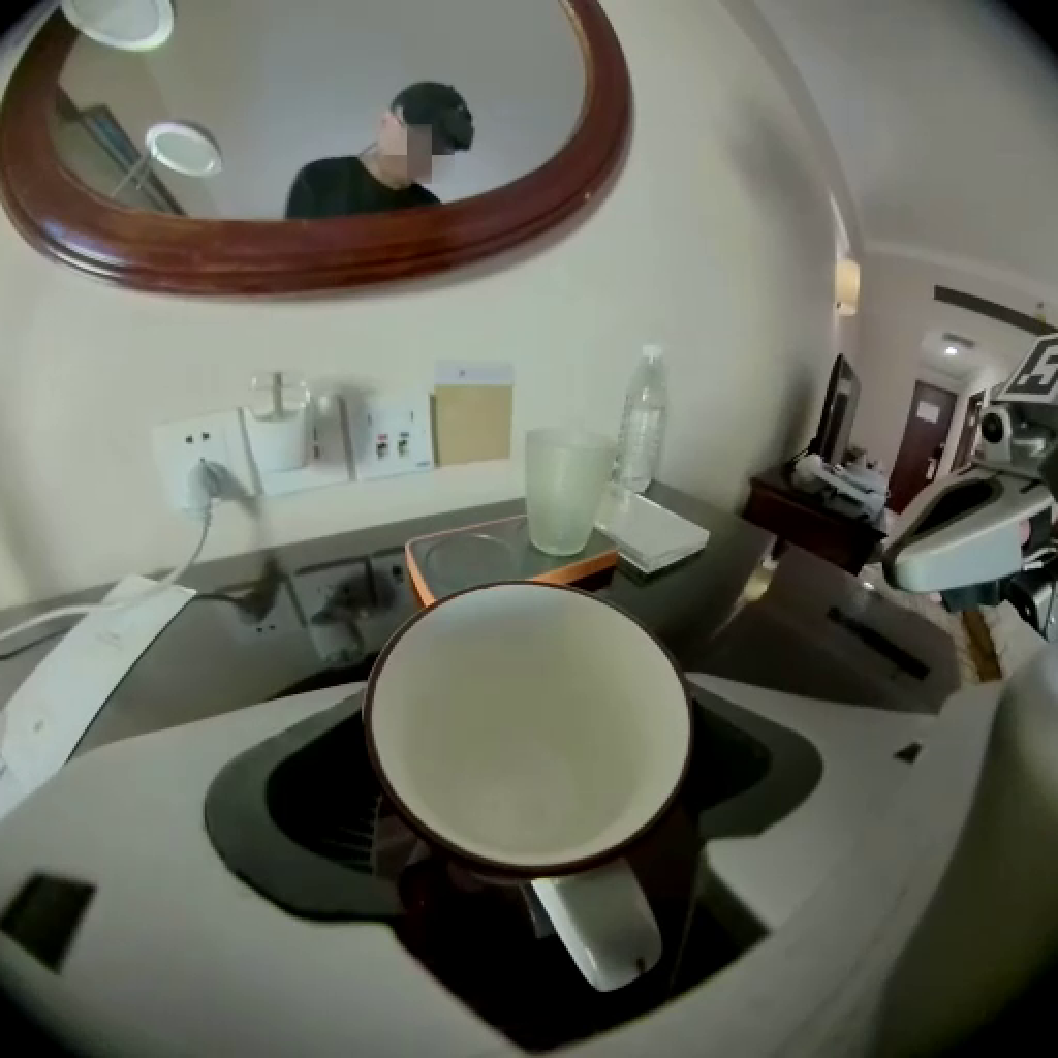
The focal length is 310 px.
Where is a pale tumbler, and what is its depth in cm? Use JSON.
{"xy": [567, 463], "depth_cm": 23.0}
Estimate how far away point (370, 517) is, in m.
0.339
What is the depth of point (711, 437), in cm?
69.8
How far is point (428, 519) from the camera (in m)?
0.369
